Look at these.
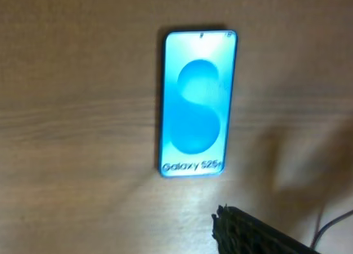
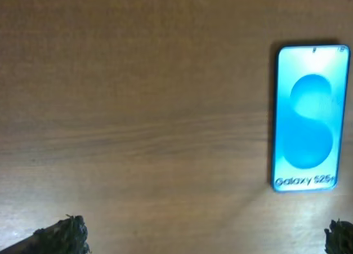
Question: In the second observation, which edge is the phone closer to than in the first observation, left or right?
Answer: Right

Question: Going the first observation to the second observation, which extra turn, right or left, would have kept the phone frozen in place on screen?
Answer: Right

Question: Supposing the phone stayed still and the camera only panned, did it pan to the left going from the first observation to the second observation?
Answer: Yes

